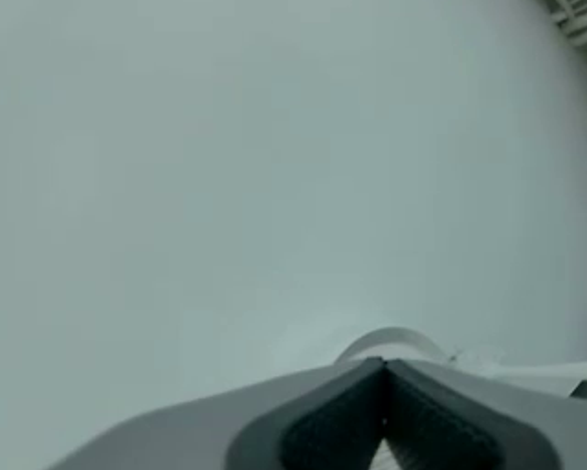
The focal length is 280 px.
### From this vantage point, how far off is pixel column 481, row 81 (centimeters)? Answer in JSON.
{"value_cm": 59.0}

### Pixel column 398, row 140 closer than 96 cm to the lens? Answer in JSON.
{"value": true}

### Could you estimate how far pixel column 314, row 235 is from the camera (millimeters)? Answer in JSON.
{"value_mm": 441}

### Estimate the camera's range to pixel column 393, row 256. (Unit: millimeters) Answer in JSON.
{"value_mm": 485}

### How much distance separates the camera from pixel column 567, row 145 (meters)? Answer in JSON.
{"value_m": 0.807}

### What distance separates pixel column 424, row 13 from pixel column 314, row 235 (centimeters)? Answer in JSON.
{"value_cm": 63.3}

